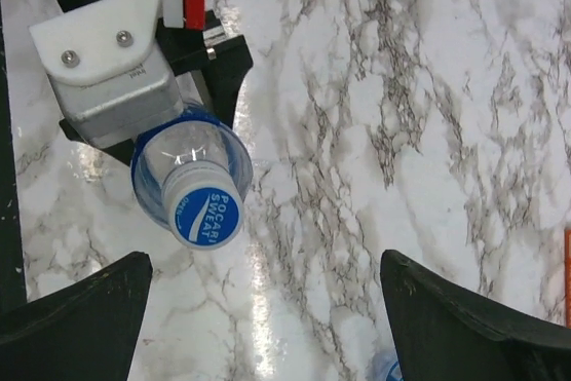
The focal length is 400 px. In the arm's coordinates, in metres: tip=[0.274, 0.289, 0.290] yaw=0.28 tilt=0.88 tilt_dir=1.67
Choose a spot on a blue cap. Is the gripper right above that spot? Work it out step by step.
Blue cap: at (207, 216)
Spot straight below the gripper: (220, 223)
Gap right in the image ≈ -0.020 m
Gap up in the image ≈ 0.017 m
Image right, in the arm's axes = (cos(yaw), sin(yaw)) = (cos(0.28), sin(0.28)) = (0.961, 0.276)
Image up, in the arm's axes = (-sin(yaw), cos(yaw)) = (-0.276, 0.961)
Move = gap right × image right + gap up × image up = -0.020 × (0.961, 0.276) + 0.017 × (-0.276, 0.961) = (-0.024, 0.011) m
Goal = tip + move = (0.274, 0.289) + (-0.024, 0.011) = (0.250, 0.300) m
Length of the move = √((-0.024)² + 0.011²) = 0.026 m
Lined up (within 0.02 m)? 0.026 ≥ 0.02, so no
